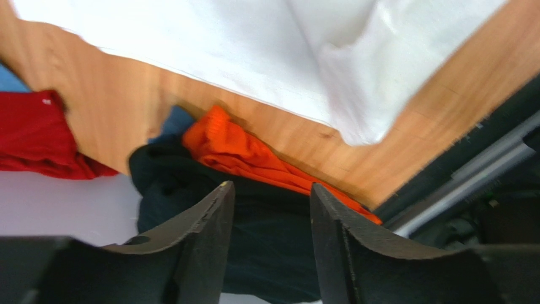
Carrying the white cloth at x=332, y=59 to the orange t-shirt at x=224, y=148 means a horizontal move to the left in the frame.
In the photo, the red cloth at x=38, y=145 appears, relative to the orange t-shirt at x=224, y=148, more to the left.
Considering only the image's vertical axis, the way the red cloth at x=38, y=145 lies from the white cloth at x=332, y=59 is down.
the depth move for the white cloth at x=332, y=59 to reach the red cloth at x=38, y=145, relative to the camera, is farther
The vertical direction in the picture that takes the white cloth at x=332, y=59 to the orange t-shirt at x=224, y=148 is down.
